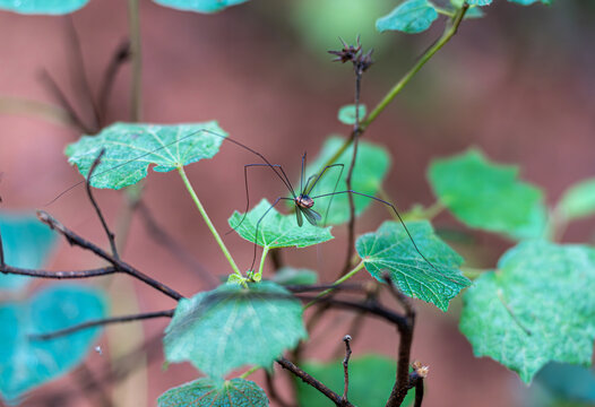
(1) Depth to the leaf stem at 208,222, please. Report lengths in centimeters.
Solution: 17.4
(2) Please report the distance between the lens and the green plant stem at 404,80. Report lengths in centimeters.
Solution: 20.4
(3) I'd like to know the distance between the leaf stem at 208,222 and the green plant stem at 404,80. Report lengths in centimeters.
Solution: 7.0
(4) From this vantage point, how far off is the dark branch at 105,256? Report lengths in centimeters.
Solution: 16.2
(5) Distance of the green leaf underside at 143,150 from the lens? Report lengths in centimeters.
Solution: 19.6
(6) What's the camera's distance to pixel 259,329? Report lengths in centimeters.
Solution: 14.9
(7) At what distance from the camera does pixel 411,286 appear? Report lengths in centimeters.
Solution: 17.1
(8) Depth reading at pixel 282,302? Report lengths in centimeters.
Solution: 15.2
